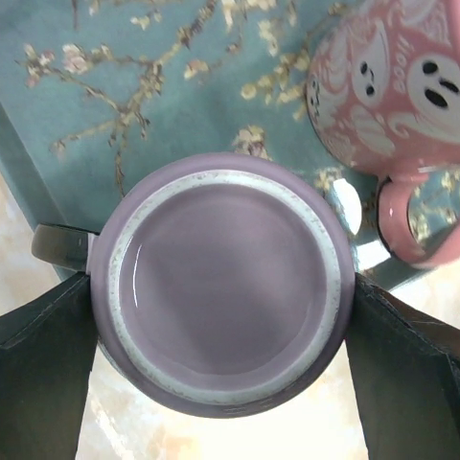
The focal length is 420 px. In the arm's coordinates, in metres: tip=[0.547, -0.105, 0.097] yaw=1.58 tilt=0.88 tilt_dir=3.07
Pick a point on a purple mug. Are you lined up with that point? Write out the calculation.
Purple mug: pixel (221, 282)
Going straight down, the gripper lands at: (220, 283)
Offset right in the image ≈ -0.002 m
Offset up in the image ≈ 0.004 m
Image right, in the arm's axes = (cos(yaw), sin(yaw)) = (cos(1.58), sin(1.58)) = (-0.009, 1.000)
Image up, in the arm's axes = (-sin(yaw), cos(yaw)) = (-1.000, -0.009)
Move = offset right * image right + offset up * image up = -0.002 * (-0.009, 1.000) + 0.004 * (-1.000, -0.009) = (-0.004, -0.002) m
Target = tip + move = (0.547, -0.105) + (-0.004, -0.002) = (0.543, -0.107) m
Distance to move = sqrt((-0.004)^2 + (-0.002)^2) = 0.004 m
Lined up (within 0.02 m)? 0.004 < 0.02, so yes
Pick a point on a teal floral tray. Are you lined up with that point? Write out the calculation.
Teal floral tray: pixel (125, 86)
Going straight down, the gripper lands at: (220, 283)
Offset right in the image ≈ -0.042 m
Offset up in the image ≈ 0.090 m
Image right, in the arm's axes = (cos(yaw), sin(yaw)) = (cos(1.58), sin(1.58)) = (-0.009, 1.000)
Image up, in the arm's axes = (-sin(yaw), cos(yaw)) = (-1.000, -0.009)
Move = offset right * image right + offset up * image up = -0.042 * (-0.009, 1.000) + 0.090 * (-1.000, -0.009) = (-0.090, -0.043) m
Target = tip + move = (0.547, -0.105) + (-0.090, -0.043) = (0.457, -0.148) m
Distance to move = sqrt((-0.090)^2 + (-0.043)^2) = 0.100 m
Lined up (within 0.02 m)? 0.100 >= 0.02, so no
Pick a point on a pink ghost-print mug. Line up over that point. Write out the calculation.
Pink ghost-print mug: pixel (459, 96)
Going straight down, the gripper lands at: (220, 283)
Offset right in the image ≈ 0.066 m
Offset up in the image ≈ 0.058 m
Image right, in the arm's axes = (cos(yaw), sin(yaw)) = (cos(1.58), sin(1.58)) = (-0.009, 1.000)
Image up, in the arm's axes = (-sin(yaw), cos(yaw)) = (-1.000, -0.009)
Move = offset right * image right + offset up * image up = 0.066 * (-0.009, 1.000) + 0.058 * (-1.000, -0.009) = (-0.059, 0.065) m
Target = tip + move = (0.547, -0.105) + (-0.059, 0.065) = (0.488, -0.040) m
Distance to move = sqrt((-0.059)^2 + 0.065^2) = 0.088 m
Lined up before moving (within 0.02 m)? 0.088 >= 0.02, so no
